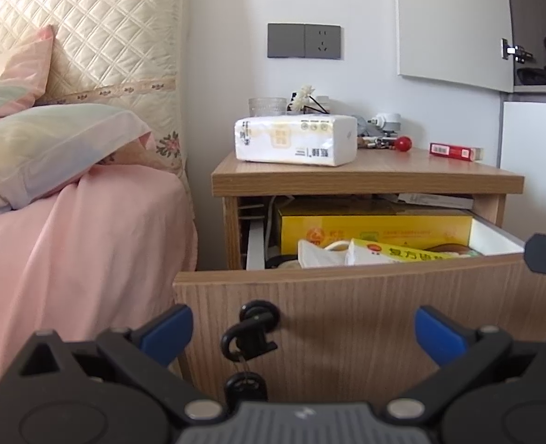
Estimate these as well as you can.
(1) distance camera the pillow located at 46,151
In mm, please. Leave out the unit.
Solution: 352
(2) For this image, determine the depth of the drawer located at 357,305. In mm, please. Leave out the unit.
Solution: 193
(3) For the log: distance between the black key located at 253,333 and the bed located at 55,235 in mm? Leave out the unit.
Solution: 213
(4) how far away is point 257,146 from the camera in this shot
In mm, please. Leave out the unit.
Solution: 418
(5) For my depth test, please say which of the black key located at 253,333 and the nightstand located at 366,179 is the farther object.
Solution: nightstand
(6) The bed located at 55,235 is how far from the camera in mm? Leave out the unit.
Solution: 264
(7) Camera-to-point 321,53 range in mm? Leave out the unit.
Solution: 730
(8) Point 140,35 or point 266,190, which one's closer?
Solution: point 266,190
